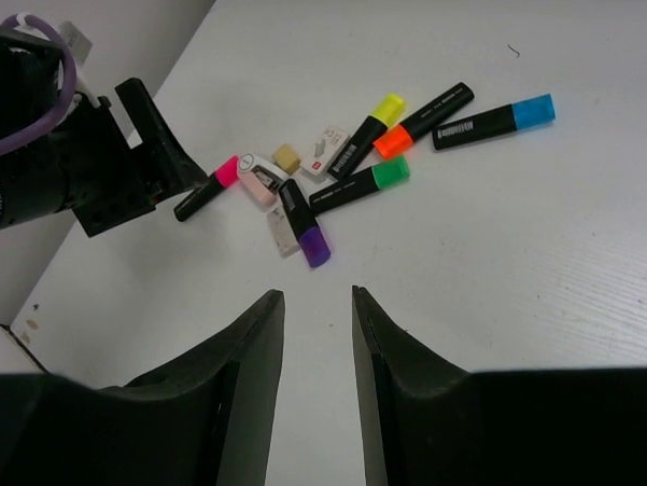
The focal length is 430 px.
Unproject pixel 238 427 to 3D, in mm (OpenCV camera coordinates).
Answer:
(-16, 34, 80)

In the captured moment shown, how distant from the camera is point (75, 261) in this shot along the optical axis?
0.60 m

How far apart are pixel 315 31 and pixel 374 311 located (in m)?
0.53

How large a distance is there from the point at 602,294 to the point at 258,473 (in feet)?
0.97

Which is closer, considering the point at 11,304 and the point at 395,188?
the point at 395,188

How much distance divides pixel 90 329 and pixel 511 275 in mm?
486

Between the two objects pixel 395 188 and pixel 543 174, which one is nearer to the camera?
pixel 543 174

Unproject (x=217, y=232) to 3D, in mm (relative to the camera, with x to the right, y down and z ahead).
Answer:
(-121, -13, 494)

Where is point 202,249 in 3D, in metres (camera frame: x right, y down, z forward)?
(-0.139, 0.007, 0.494)

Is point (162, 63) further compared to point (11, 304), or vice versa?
point (162, 63)

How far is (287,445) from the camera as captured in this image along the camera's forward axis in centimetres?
36.3

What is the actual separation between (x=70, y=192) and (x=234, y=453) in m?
0.28

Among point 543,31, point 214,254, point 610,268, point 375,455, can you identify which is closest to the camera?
point 375,455

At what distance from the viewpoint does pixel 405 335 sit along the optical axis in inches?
3.88

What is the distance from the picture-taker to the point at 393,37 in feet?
1.60

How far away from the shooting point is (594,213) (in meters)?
0.32

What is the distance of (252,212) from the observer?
481mm

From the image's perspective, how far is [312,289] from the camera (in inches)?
16.12

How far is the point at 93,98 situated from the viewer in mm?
329

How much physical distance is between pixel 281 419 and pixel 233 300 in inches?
5.25

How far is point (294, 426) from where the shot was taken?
367mm

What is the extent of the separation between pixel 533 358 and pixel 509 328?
2.7 cm

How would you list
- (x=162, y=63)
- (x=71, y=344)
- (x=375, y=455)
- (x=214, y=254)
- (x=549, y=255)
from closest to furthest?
1. (x=375, y=455)
2. (x=549, y=255)
3. (x=214, y=254)
4. (x=71, y=344)
5. (x=162, y=63)
